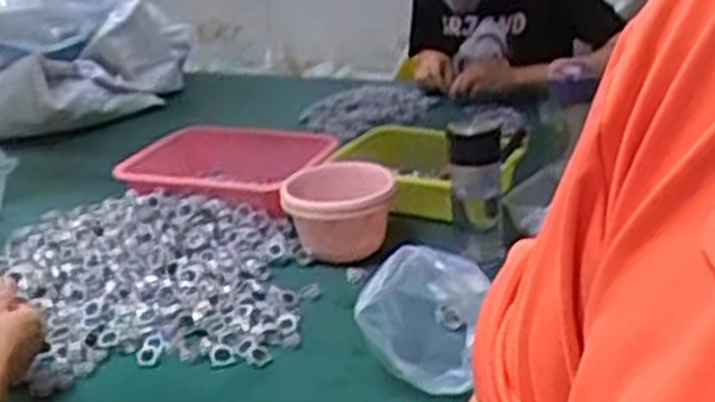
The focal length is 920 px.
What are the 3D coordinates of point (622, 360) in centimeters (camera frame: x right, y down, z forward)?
(6.5, 3.9, 22.5)

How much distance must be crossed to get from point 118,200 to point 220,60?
29.48 inches

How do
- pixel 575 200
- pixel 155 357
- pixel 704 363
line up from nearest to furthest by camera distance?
pixel 704 363, pixel 575 200, pixel 155 357

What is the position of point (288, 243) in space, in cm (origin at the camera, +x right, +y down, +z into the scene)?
(-8.4, 5.2, 111.7)

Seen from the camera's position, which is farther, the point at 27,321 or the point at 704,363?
the point at 27,321

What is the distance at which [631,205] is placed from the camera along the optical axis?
23.6 centimetres

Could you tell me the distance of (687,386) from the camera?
0.658 feet

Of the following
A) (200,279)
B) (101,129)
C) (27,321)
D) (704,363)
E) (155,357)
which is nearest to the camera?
(704,363)

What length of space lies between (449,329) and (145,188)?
45.4 centimetres

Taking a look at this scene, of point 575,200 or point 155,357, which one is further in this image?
point 155,357

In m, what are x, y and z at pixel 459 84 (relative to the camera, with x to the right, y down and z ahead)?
(0.163, -0.186, 1.475)

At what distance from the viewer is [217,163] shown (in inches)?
47.80

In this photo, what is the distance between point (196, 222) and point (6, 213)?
0.964 feet

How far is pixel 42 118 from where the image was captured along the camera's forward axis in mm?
1429

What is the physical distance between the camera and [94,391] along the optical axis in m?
0.930

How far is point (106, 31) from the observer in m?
1.302

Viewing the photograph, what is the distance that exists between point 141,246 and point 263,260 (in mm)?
149

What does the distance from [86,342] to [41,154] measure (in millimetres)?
510

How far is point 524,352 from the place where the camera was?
297mm

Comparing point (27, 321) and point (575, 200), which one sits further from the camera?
point (27, 321)

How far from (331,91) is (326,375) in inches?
24.94

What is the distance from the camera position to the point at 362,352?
0.952 m

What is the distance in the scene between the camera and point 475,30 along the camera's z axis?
4.820 feet
